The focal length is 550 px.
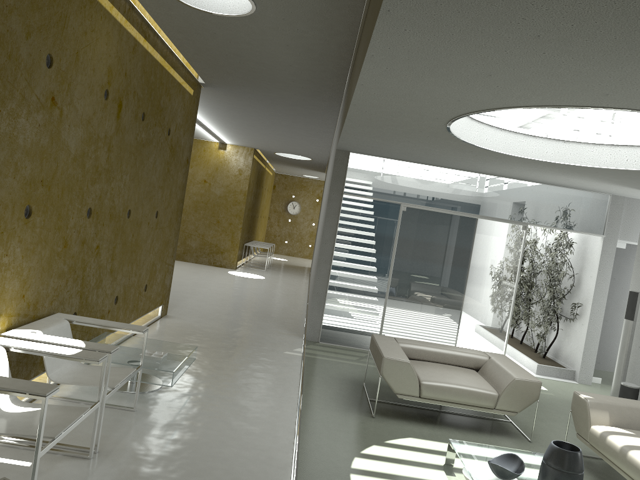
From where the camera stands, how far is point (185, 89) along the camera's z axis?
7038 mm

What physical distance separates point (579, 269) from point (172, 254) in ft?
19.6

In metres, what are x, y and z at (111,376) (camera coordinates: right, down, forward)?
(-1.48, 0.97, 3.92)

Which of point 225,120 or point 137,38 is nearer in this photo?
point 137,38

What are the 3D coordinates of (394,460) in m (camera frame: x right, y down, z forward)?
(0.56, 1.67, 4.18)

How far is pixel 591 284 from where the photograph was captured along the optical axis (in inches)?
311

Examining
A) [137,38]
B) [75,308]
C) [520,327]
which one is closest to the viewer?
[75,308]

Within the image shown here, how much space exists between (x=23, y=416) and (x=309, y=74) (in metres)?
4.51

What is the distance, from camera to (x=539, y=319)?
8553mm

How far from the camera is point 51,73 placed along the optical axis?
3.69 metres

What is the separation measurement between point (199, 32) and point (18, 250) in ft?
9.19

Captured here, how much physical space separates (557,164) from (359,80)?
10.2ft

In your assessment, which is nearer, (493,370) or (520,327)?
(493,370)

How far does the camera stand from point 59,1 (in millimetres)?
3636

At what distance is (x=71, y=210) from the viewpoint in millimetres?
4322

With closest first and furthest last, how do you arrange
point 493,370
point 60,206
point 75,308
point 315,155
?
point 60,206, point 75,308, point 493,370, point 315,155

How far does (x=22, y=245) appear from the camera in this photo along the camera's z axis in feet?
12.1

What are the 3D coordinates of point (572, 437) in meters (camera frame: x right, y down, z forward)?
(2.46, 1.93, 5.42)

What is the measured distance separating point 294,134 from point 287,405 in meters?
7.05

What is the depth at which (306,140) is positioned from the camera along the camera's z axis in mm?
11755

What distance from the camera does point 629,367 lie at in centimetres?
671

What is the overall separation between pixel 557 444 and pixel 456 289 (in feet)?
13.5

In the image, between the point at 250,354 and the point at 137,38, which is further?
the point at 250,354
